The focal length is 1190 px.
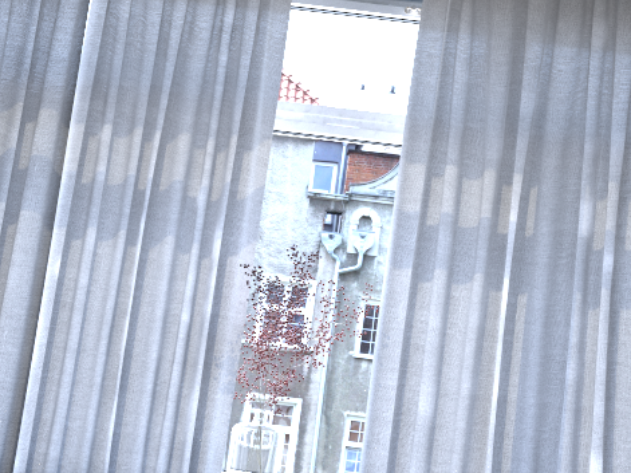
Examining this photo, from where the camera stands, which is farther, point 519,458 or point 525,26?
point 525,26

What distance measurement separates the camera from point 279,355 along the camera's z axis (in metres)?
4.21

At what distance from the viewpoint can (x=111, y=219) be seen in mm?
3927

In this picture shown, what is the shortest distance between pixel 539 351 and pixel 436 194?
606mm

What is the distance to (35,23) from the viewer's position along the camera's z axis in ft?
13.8

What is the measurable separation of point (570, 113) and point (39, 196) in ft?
5.81

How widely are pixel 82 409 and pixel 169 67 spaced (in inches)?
45.9

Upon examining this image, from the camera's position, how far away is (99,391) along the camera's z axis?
3.84 m

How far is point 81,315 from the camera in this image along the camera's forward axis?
3.90m

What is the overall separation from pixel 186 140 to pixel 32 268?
2.14ft

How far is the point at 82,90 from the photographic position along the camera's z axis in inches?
160

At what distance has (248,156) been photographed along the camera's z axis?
12.9 feet

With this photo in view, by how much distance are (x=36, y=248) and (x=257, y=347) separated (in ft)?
2.58

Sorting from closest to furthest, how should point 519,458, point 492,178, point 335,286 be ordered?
1. point 519,458
2. point 492,178
3. point 335,286

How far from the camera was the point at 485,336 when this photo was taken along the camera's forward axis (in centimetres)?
373

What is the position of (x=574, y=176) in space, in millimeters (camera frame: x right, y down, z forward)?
(838, -196, 3824)

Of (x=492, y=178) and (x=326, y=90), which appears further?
(x=326, y=90)

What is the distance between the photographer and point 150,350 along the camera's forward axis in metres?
3.85

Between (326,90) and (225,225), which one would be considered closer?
(225,225)

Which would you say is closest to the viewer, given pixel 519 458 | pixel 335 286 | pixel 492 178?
pixel 519 458

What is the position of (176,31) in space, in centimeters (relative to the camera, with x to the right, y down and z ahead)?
(-46, -68, 410)

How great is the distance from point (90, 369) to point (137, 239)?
0.44 m

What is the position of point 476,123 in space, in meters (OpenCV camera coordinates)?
(0.53, -0.37, 3.90)
